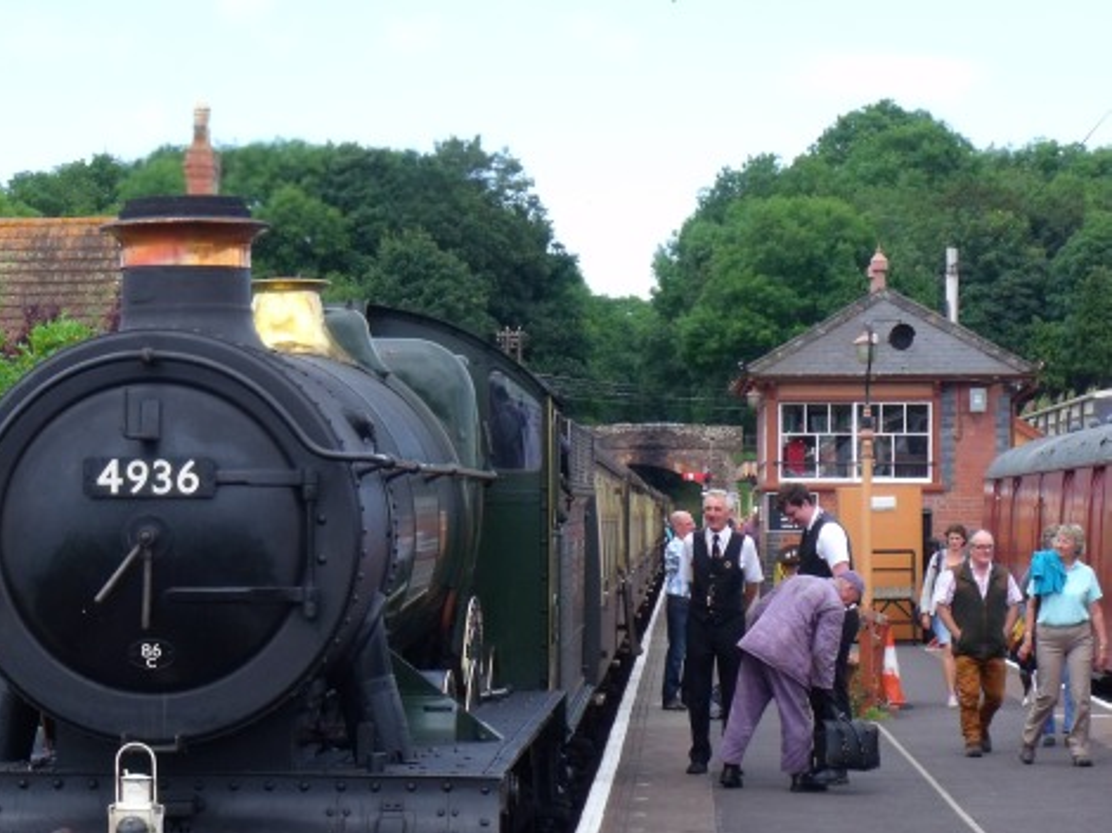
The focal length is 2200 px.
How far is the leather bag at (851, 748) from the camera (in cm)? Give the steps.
Edges: (822, 744), (880, 745)
Physical size ~ 32.0 cm
Size in the image = sqrt((880 - 822)**2 + (745 - 744)**2) = 58 px
Distance = focal length * physical size / size in the image = 2200 * 32.0 / 58 = 1213.8 cm
